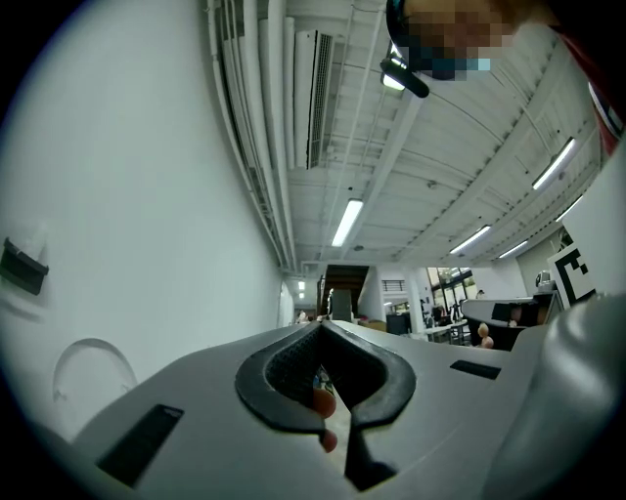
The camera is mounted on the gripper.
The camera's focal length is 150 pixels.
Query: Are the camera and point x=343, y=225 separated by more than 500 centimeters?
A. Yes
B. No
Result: B
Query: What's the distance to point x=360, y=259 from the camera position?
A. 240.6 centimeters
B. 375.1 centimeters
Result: B
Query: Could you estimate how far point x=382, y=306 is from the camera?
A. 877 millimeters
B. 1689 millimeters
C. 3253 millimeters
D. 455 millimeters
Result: C
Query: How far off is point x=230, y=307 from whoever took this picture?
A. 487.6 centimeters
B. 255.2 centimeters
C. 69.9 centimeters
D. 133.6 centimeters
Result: D
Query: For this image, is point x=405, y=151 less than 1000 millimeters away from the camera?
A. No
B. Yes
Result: A
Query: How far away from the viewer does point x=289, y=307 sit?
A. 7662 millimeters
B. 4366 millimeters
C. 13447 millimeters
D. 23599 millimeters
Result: B
